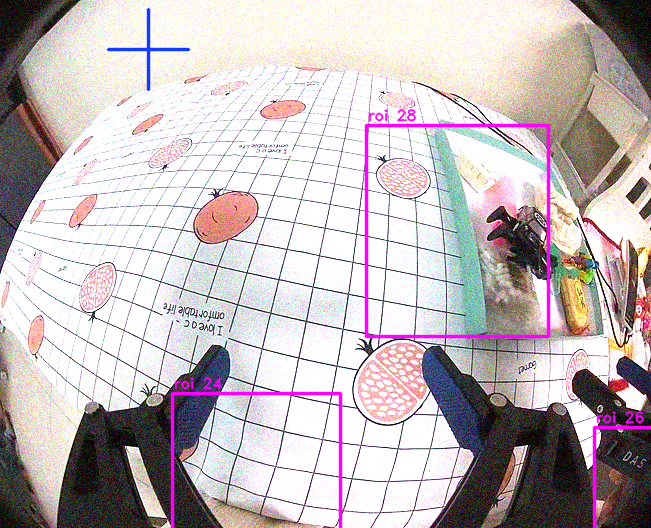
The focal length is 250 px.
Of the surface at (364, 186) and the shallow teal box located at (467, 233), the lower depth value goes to the shallow teal box located at (467, 233).
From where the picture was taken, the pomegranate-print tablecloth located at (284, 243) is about 22.2 centimeters away.
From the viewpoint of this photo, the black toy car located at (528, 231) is 16.3 centimeters away.
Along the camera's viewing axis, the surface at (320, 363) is 18.2 centimeters out.
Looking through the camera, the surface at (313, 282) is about 20.8 centimeters away.
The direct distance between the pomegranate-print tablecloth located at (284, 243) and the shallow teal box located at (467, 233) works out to 17.2 centimeters.
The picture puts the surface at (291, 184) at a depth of 25.1 centimeters.
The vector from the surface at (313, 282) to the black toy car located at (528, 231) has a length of 20.0 centimeters.
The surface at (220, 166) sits 26.5 centimeters from the camera.
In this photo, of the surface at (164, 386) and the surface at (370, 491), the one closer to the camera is the surface at (370, 491).
